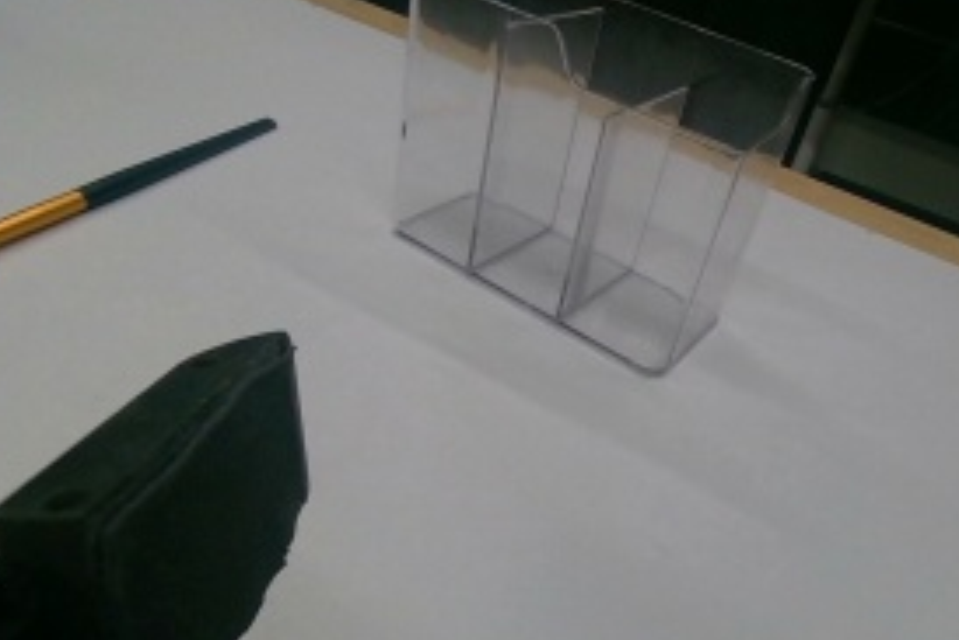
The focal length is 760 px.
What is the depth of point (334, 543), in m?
0.186
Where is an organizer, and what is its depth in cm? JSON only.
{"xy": [600, 124], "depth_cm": 23.3}
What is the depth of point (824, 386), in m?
0.284
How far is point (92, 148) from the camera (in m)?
0.309
